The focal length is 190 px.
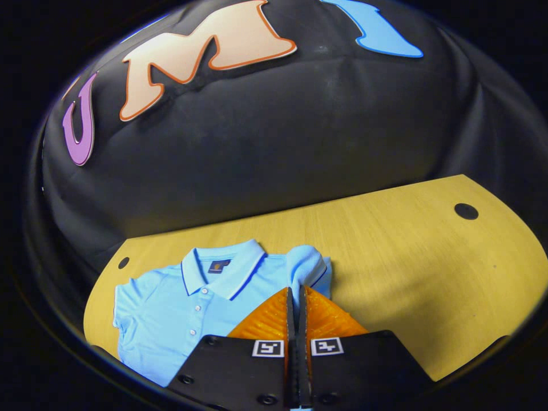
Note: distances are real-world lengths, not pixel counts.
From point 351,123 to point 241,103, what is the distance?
0.189 meters

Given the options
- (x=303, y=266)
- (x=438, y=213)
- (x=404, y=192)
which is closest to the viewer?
(x=303, y=266)

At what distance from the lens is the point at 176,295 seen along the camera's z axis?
9.97 inches

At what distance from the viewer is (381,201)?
0.317m

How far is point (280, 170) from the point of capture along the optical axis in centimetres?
32.9

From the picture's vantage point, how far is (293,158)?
314 millimetres

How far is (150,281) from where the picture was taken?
297 mm

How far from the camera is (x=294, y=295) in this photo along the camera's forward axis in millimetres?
123

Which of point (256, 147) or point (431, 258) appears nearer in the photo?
point (431, 258)

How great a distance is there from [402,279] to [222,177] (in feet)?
1.161

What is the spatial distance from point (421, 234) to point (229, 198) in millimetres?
367

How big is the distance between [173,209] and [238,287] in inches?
10.98

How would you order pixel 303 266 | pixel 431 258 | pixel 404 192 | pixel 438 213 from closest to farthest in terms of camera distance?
pixel 303 266 < pixel 431 258 < pixel 438 213 < pixel 404 192

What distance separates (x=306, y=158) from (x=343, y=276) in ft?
0.750

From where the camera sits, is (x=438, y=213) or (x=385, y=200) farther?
(x=385, y=200)

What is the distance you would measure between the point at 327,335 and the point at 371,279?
0.530 feet

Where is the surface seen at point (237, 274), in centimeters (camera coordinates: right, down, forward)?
(-5.9, 12.1, 26.4)

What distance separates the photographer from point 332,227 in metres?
0.302

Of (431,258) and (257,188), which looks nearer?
(431,258)

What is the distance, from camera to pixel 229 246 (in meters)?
0.327

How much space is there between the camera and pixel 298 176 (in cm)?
33.6

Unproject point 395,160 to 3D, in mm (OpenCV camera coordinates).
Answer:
(241, -106, 298)

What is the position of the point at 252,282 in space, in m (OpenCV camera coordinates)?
(-0.035, 0.128, 0.246)
